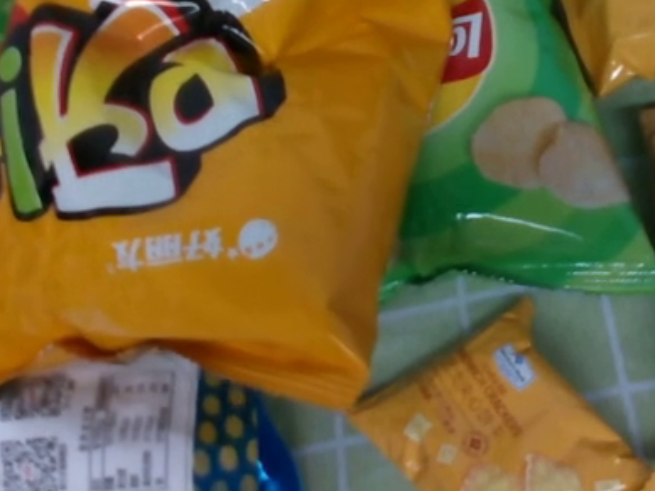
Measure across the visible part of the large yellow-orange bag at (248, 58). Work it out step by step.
True size ≈ 12.7 cm
Opposite edges: (12, 26), (437, 84)
Size in the image = √((437 − 12)² + (84 − 26)²) = 429 px
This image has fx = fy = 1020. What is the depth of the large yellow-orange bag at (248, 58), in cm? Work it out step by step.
Depth = focal length × true size ÷ size in the image = 1020 × 12.7 ÷ 429 = 30.2 cm
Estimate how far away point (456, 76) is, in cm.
33.6
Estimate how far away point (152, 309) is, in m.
0.249
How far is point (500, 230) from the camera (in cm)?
32.1
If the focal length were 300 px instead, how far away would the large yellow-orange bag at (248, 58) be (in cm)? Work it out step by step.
Depth = focal length × true size ÷ size in the image = 300 × 12.7 ÷ 429 = 8.9 cm
